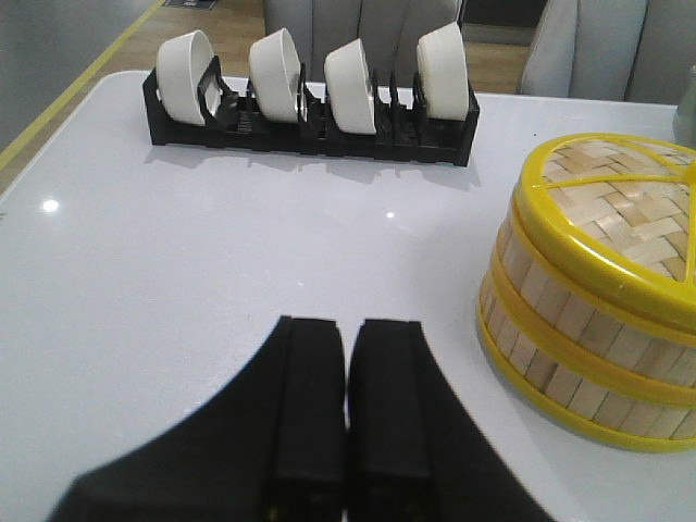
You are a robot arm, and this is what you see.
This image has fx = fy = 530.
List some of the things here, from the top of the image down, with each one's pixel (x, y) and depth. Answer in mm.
- gray chair: [630, 50]; 995 mm
- white cup: [440, 54]; 631 mm
- white cup: [183, 61]; 625 mm
- white cup: [274, 63]; 635 mm
- white cup: [347, 77]; 629 mm
- black dish rack: [404, 134]; 700 mm
- yellow bamboo steamer basket: [587, 298]; 341 mm

